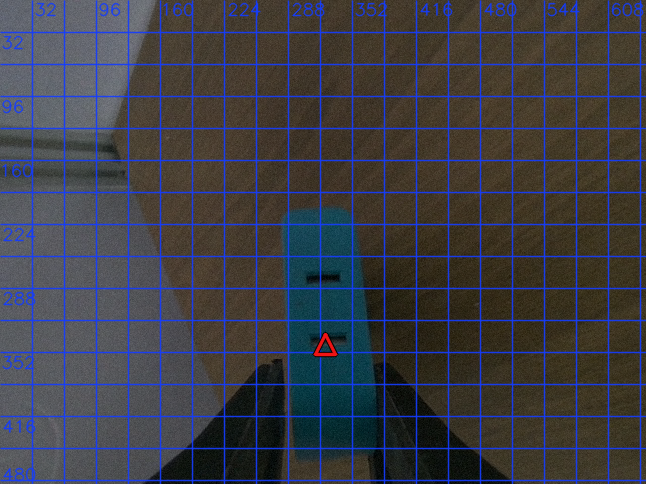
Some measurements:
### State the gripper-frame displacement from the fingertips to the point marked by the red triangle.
0.000 m right, 0.020 m up, 0.009 m back

